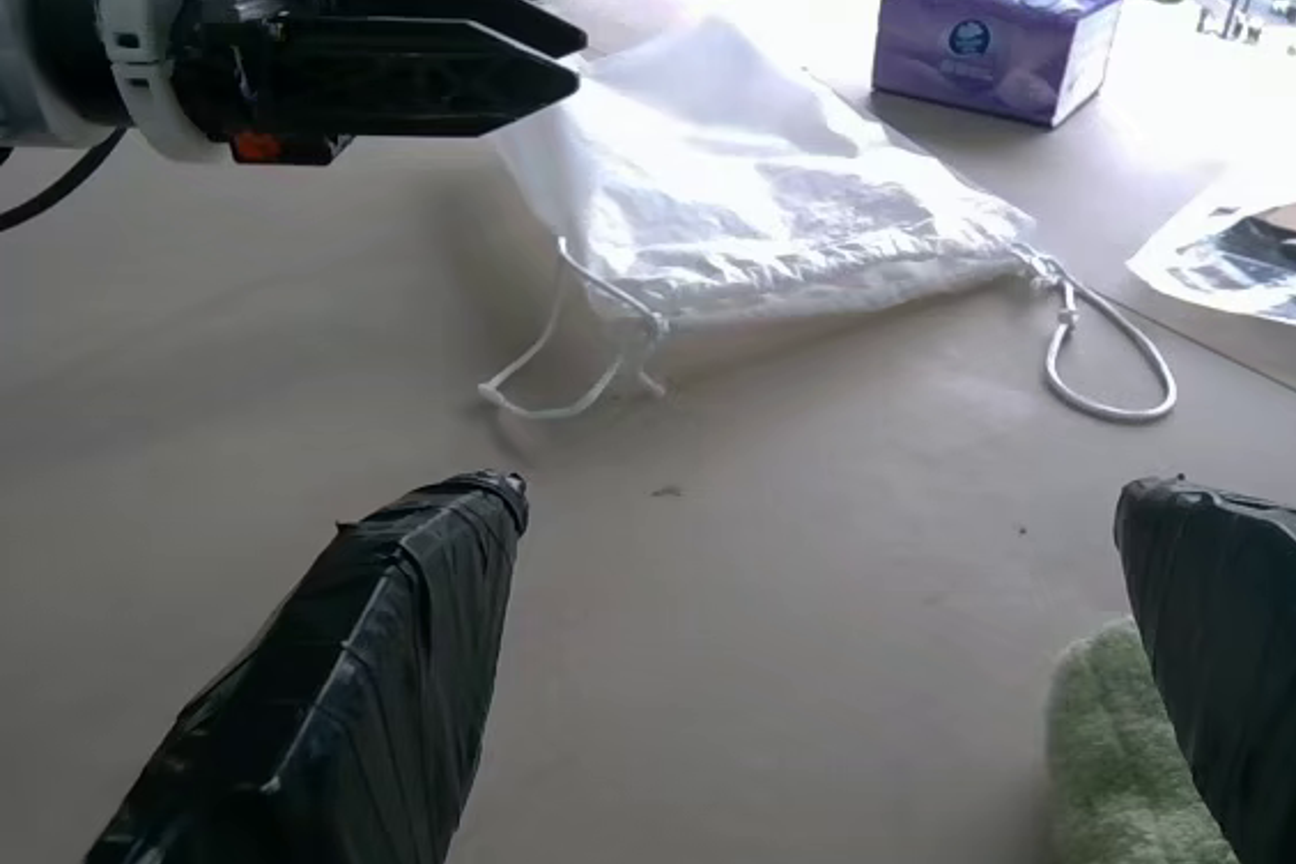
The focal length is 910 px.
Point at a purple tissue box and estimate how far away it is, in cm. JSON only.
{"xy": [1003, 42], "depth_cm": 47.9}
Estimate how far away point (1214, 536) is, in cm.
8.1
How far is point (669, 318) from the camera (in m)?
0.313
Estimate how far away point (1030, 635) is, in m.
0.229
